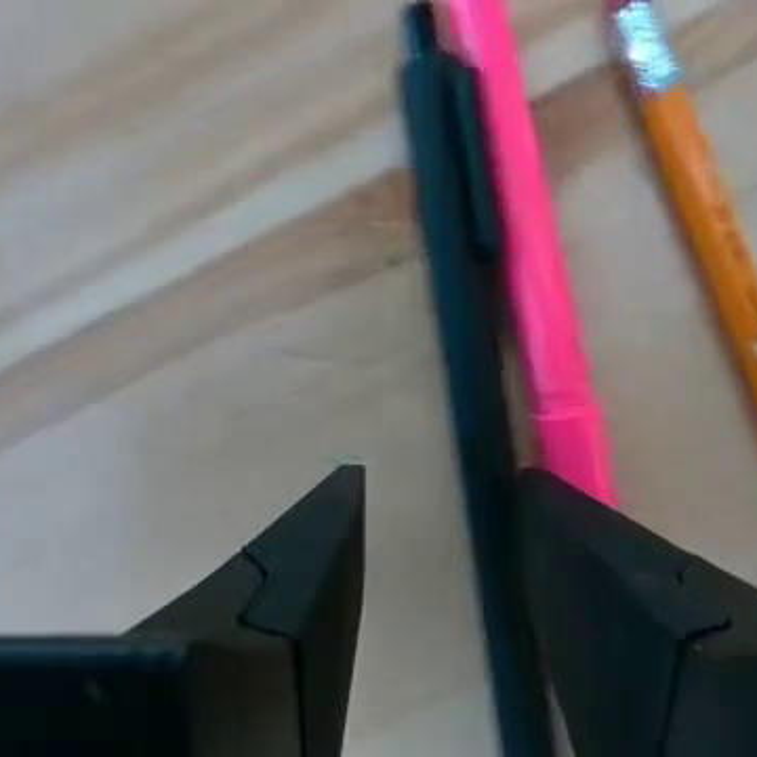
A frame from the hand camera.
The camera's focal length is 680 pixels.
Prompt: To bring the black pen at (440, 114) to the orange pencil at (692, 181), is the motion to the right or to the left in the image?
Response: right

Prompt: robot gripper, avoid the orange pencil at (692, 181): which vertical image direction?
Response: down

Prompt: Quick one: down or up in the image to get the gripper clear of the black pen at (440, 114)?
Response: down

